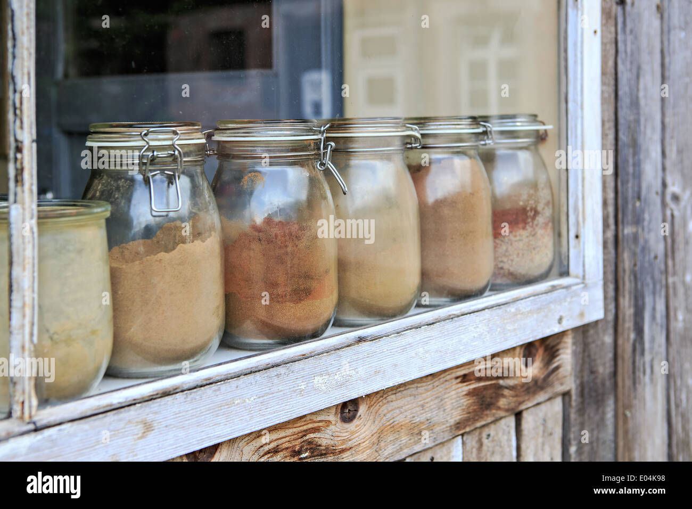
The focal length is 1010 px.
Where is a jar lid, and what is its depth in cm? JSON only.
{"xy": [277, 135], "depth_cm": 89.6}
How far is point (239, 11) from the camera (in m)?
1.13
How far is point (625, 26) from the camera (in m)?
1.27
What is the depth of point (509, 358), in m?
1.12
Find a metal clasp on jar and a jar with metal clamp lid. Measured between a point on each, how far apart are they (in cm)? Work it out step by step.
Metal clasp on jar: pixel (156, 172), depth ≈ 83.3 cm
Jar with metal clamp lid: pixel (159, 244), depth ≈ 82.1 cm
Gap in the image plane ≈ 6.0 cm
Depth gap = 83.3 - 82.1 = 1.2 cm
Distance = √(gap in the image plane² + depth gap²) = √(6.0² + 1.2²) = 6.1 cm
